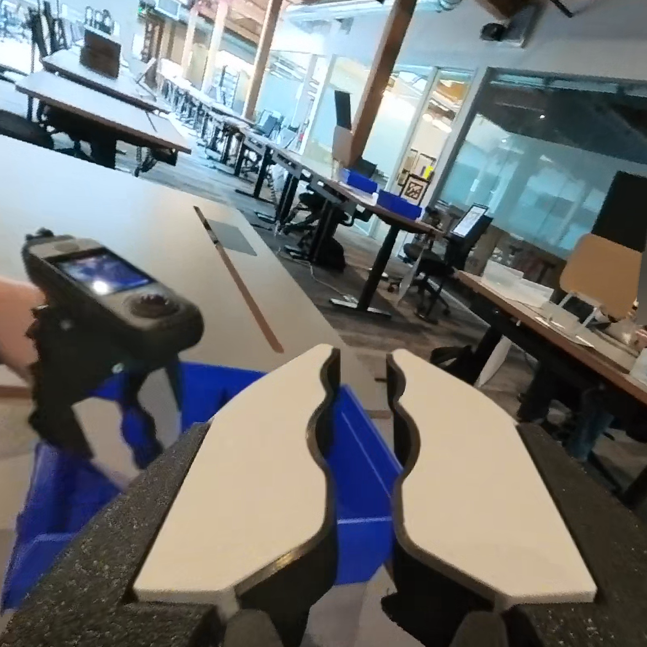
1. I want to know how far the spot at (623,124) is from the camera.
3994 millimeters
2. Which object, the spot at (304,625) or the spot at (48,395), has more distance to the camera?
the spot at (304,625)
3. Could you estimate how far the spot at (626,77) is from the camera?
3922 millimeters
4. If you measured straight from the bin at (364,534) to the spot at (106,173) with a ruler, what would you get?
1461 millimeters
